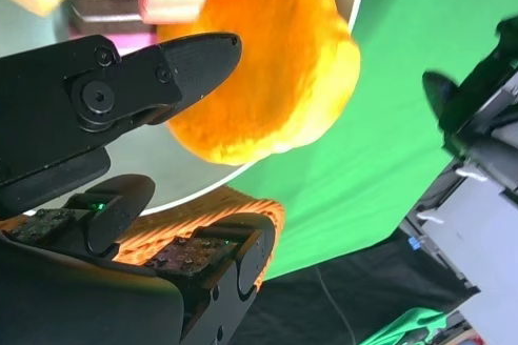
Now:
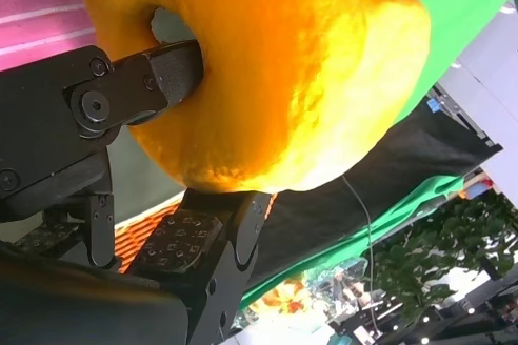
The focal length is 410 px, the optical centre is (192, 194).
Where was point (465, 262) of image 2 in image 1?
out of view
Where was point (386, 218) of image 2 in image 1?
[371, 343]
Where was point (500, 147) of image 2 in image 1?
[478, 290]
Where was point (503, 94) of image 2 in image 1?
[484, 252]
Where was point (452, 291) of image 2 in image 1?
out of view
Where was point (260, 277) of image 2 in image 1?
out of view
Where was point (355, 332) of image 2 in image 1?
out of view
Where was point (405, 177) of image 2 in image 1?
[389, 305]
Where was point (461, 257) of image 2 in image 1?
out of view
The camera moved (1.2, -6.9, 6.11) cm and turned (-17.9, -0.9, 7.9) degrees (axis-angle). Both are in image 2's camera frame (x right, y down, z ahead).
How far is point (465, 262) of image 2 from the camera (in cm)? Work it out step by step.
In image 1: out of view, so can't triangulate
Estimated depth ~ 386.5 cm
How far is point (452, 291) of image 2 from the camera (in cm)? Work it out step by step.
In image 1: out of view, so can't triangulate
Estimated depth ~ 379.9 cm
